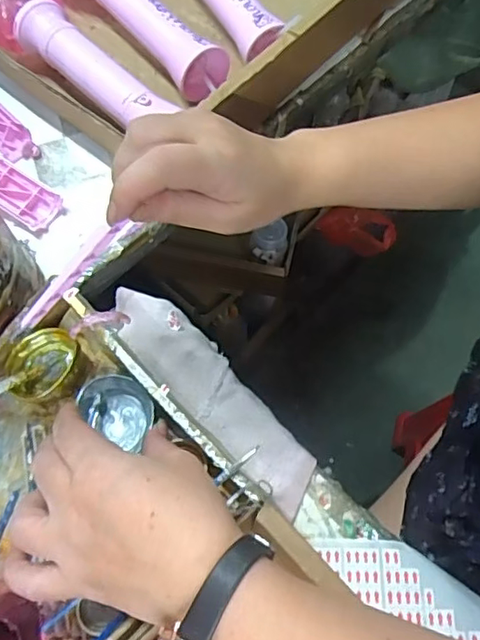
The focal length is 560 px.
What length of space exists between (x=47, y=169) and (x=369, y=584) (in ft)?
1.26

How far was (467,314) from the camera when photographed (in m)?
1.16

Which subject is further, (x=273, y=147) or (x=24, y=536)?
(x=273, y=147)

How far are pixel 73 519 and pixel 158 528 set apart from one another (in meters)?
0.05

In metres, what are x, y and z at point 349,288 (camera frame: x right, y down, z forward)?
(0.231, -0.066, 1.167)

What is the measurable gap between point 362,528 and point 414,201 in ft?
0.69

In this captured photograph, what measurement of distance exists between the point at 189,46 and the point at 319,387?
2.556ft

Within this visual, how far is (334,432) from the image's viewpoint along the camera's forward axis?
1.07 m

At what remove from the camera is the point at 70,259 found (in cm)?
43.0

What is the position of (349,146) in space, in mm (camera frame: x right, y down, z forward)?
(69, -109, 342)

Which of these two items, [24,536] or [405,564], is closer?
[24,536]

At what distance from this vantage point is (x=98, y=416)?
366mm

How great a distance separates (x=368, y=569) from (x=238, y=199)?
0.740 ft

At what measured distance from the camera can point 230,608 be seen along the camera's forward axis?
23.8 centimetres

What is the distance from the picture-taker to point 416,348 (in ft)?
3.75

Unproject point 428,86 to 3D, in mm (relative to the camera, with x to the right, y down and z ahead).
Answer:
(345, -426, 987)

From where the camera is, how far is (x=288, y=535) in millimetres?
294

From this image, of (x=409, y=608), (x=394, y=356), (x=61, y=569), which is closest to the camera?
(x=61, y=569)

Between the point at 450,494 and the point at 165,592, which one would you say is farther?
the point at 450,494

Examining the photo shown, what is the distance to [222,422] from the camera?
0.37 m

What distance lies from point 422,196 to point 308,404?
2.539 feet

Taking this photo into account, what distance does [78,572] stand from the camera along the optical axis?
279mm

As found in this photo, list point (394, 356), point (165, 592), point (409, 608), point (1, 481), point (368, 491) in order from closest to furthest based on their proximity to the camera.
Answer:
point (165, 592), point (409, 608), point (1, 481), point (368, 491), point (394, 356)
